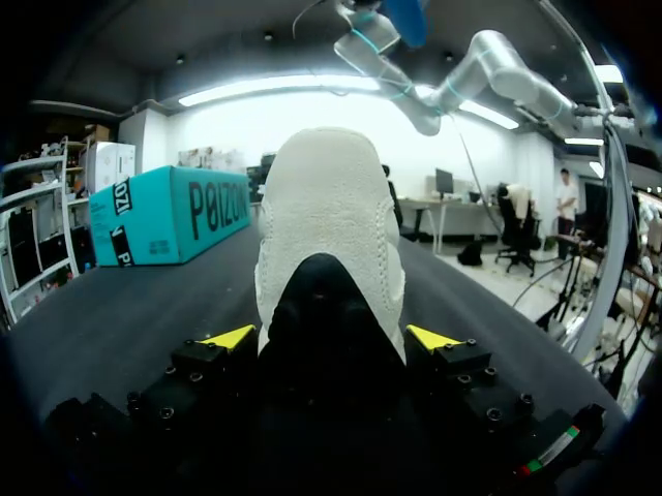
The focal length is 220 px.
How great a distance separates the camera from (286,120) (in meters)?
2.774

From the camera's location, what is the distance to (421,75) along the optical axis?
219.1cm

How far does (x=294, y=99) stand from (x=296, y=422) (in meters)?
3.602

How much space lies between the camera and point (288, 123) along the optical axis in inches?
109.82

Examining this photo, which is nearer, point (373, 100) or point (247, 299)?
point (247, 299)

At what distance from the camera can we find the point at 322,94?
2.691 metres

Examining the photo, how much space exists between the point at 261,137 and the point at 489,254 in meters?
3.902

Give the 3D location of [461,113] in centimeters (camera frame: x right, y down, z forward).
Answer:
(235.2, -254.8, 282.5)

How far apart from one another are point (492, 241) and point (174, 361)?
4.666 m

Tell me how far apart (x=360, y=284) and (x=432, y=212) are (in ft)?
11.446

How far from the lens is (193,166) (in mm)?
2829

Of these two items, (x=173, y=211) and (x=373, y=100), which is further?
(x=373, y=100)

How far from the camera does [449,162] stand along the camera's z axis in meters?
3.090

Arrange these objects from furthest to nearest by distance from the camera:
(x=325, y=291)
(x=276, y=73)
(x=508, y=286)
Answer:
1. (x=276, y=73)
2. (x=508, y=286)
3. (x=325, y=291)

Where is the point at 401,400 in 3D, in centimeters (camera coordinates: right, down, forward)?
(3.4, 7.1, 8.5)

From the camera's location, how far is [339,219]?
0.090m

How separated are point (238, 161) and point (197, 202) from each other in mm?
2790

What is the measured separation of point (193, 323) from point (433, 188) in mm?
3708

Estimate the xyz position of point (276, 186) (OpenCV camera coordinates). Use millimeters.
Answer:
(-25, -31, 95)

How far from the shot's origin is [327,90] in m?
2.655

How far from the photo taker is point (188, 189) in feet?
0.992

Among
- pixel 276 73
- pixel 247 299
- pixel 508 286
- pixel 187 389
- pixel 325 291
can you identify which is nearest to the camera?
pixel 187 389

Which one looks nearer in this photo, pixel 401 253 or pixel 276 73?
pixel 401 253
